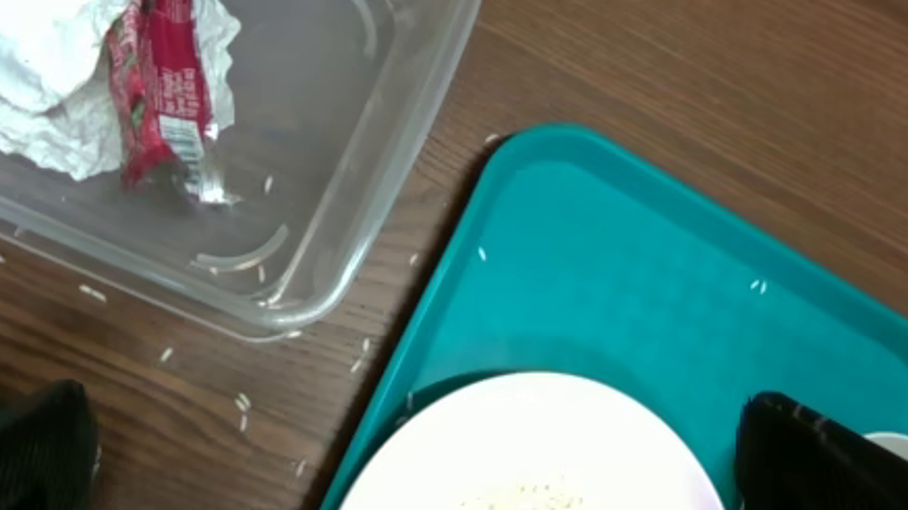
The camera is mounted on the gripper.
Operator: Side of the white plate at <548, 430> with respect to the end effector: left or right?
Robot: The white plate at <548, 430>? right.
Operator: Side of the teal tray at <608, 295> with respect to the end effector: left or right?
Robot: The teal tray at <608, 295>? right.
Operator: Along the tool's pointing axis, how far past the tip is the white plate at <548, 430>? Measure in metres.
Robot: Around 0.142 m forward.
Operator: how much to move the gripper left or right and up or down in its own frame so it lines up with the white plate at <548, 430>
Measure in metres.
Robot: It's 0.056 m right and 0.152 m down.
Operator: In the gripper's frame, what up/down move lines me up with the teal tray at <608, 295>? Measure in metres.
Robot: Go 0.122 m down.
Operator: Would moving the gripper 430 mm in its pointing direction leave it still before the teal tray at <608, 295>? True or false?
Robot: false
